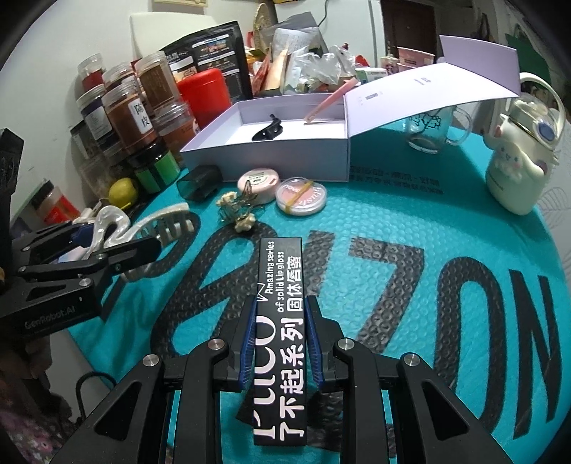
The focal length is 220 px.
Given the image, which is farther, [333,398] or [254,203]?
[254,203]

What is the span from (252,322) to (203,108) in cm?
40.0

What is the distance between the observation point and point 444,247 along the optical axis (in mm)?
167

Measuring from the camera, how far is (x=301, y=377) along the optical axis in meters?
0.09

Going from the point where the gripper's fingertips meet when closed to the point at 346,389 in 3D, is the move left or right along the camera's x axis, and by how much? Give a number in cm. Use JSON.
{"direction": "right", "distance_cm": 2.2}

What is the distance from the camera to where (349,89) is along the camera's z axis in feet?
1.03

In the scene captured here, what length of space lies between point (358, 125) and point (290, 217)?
5.07 inches

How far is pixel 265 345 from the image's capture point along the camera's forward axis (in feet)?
0.32

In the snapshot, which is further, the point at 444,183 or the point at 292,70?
the point at 292,70

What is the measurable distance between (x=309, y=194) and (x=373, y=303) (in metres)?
0.13

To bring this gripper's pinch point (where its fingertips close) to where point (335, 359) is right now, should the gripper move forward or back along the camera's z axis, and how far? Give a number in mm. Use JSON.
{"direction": "back", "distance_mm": 56}

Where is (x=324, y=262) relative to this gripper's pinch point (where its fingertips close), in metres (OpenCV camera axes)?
(0.036, -0.021, 0.053)

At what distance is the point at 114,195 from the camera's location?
281mm

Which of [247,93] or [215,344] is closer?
[215,344]

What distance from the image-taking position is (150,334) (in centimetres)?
16.0

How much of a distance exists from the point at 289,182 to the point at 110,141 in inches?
12.62

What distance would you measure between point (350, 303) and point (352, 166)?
0.19 metres

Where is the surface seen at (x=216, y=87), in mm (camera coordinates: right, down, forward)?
(-121, -293, 324)

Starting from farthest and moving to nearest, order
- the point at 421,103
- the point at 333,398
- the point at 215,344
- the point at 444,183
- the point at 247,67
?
the point at 247,67, the point at 444,183, the point at 421,103, the point at 333,398, the point at 215,344

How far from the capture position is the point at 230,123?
375 millimetres

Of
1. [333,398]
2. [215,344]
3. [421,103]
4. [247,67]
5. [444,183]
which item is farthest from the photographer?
[247,67]

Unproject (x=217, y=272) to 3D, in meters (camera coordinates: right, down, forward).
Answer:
(-0.058, 0.026, 0.194)

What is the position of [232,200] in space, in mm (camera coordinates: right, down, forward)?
(-49, -43, 213)

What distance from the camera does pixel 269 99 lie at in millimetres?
372

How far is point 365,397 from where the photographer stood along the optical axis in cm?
5.1

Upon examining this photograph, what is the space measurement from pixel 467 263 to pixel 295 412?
19.3cm

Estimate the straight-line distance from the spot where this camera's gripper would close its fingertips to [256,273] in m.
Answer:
0.06
